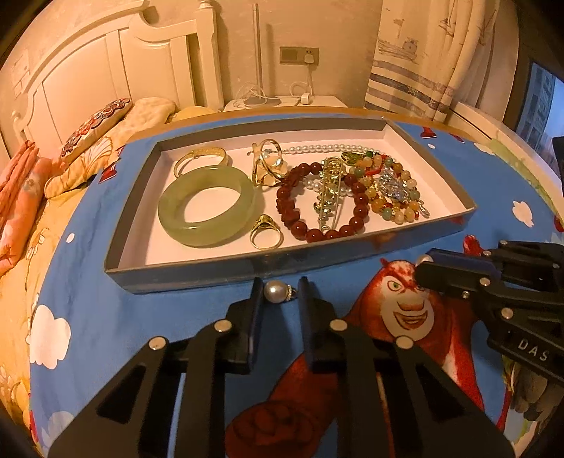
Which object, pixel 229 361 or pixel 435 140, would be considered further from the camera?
pixel 435 140

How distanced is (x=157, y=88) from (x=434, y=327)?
114.8cm

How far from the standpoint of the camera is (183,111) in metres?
0.765

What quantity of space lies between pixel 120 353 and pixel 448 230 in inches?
10.40

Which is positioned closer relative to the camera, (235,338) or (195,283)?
(235,338)

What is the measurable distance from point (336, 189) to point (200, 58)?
92.9 cm

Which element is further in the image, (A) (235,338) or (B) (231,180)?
(B) (231,180)

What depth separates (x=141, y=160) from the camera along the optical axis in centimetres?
23.3

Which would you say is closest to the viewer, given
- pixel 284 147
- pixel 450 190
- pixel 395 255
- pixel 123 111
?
pixel 395 255

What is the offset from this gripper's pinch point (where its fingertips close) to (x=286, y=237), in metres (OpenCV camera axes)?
(0.004, -0.030, 0.022)

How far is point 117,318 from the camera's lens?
110mm

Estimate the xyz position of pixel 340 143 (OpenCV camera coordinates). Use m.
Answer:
(0.073, -0.108, 0.243)

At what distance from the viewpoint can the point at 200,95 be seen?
80.1 centimetres

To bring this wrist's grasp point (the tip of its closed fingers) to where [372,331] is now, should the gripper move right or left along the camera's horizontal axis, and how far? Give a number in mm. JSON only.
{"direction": "right", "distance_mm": 54}

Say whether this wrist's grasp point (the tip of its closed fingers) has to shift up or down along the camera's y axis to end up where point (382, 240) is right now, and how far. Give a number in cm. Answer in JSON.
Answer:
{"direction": "up", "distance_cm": 2.9}

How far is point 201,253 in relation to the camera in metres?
0.145

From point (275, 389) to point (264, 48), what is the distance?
3.487 ft

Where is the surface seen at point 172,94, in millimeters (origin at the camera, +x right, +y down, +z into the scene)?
(-494, -625, 754)

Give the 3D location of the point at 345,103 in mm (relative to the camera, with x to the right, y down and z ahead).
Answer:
(325, -646, 919)

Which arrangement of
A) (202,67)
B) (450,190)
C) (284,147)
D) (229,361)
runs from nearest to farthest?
(229,361)
(450,190)
(284,147)
(202,67)

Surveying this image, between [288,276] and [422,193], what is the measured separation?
0.165m

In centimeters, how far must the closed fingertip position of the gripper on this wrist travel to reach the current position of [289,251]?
3.0

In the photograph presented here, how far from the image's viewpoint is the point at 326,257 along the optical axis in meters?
0.128

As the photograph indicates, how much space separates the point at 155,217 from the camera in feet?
0.551

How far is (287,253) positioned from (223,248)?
54 millimetres

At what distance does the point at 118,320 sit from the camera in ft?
0.360

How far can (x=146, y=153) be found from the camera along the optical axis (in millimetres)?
245
